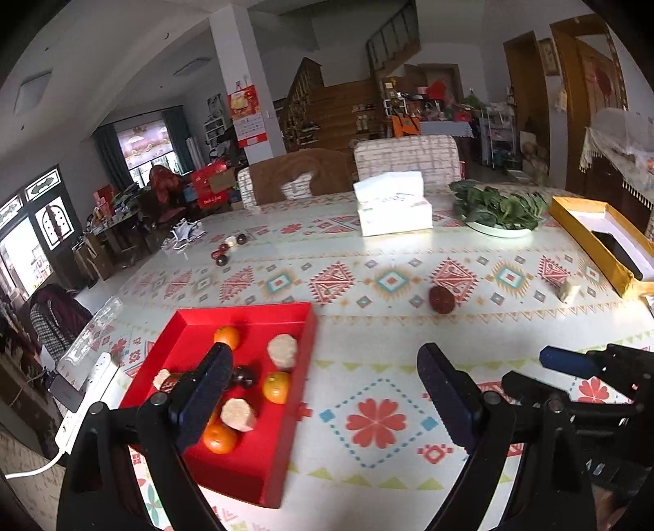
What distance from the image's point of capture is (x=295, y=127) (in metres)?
3.219

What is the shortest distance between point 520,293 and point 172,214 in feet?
11.648

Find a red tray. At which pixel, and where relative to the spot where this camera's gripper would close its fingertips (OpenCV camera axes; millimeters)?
(286, 409), offset (-34, 79, 61)

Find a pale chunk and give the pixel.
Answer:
[569,290]

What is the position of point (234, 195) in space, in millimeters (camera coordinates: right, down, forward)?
(-991, -872, 2515)

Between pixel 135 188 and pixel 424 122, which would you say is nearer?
pixel 424 122

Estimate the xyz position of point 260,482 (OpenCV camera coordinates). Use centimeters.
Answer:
(-5.8, 18.1, 15.9)

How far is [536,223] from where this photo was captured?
0.316 m

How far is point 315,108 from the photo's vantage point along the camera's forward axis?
132.32 inches

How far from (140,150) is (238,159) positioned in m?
4.028

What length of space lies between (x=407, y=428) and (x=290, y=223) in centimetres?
52.4

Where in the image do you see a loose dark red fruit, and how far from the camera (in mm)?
[441,299], 268 mm

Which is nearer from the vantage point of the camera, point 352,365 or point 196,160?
point 352,365

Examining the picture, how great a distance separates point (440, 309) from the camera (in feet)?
0.872

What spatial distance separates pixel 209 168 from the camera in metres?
2.390

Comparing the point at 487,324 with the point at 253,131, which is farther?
the point at 253,131

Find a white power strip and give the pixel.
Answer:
(86,400)

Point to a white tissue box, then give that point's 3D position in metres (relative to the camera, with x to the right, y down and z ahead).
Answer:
(392, 208), at (0.118, -0.120, 0.427)

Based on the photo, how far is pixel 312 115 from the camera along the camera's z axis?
3.353 metres

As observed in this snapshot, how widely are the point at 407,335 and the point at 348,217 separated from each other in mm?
359

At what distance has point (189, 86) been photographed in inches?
164.23

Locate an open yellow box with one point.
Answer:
(601, 241)

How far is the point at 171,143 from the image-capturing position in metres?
4.942
